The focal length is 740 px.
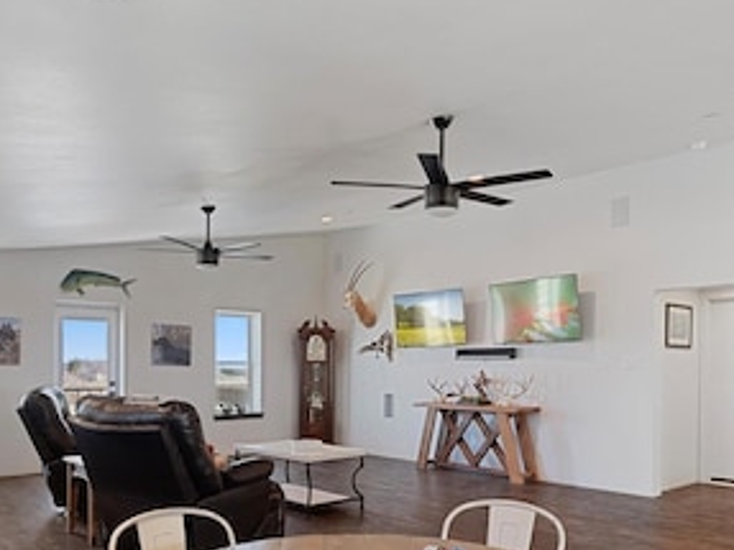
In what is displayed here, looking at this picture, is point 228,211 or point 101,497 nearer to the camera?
point 101,497

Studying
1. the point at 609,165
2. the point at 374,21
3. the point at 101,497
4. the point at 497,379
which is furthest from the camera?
the point at 497,379

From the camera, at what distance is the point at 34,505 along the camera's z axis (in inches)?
261

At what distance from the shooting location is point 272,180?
590cm

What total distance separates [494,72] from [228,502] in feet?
9.23

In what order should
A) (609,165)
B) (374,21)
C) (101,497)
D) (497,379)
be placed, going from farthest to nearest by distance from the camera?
1. (497,379)
2. (609,165)
3. (101,497)
4. (374,21)

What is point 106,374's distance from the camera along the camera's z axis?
365 inches

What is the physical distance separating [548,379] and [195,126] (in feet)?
16.1

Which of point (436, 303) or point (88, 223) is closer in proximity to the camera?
point (88, 223)

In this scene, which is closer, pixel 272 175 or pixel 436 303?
pixel 272 175

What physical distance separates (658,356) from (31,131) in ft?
18.0

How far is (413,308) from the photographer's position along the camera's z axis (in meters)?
9.38

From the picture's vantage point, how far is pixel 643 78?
4.26 metres

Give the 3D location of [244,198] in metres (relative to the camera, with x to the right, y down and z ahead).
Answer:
(-1.05, -0.63, 6.62)

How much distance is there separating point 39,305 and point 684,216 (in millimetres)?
7005

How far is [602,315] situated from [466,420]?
216cm

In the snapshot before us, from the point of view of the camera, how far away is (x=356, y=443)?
34.2 feet

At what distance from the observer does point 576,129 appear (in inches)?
205

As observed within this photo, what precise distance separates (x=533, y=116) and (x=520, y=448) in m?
4.16

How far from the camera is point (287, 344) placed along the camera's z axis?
10.7m

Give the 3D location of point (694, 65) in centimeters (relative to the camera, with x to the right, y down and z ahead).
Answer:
(178, -111, 410)

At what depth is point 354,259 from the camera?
10685 mm

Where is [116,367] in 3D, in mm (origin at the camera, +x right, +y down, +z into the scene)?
(-3092, 1182, 9315)
